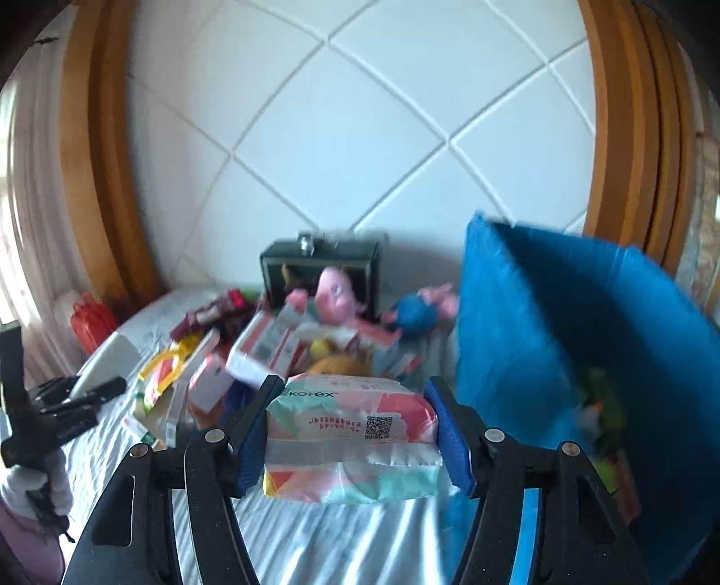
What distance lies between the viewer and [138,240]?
73.2 cm

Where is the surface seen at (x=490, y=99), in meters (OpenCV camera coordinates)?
(0.331, -0.513, 0.482)

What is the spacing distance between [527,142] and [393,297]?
22.89 inches

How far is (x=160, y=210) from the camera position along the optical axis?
0.761 meters

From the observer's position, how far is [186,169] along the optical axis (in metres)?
0.678

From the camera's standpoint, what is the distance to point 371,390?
0.100 meters

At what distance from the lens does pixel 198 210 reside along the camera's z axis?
75.3 cm

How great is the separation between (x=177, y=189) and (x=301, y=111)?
0.480m

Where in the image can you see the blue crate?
[563,356]

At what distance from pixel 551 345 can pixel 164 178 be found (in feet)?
3.438

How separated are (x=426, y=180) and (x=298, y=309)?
0.448 m

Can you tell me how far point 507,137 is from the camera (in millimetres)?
529

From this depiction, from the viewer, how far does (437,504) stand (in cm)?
31.1

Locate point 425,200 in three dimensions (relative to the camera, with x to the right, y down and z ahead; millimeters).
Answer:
(179, -275, 666)

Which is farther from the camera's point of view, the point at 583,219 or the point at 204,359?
the point at 583,219

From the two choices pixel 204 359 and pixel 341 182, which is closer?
pixel 204 359

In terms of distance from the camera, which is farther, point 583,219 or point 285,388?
point 583,219

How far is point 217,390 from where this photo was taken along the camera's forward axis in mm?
382
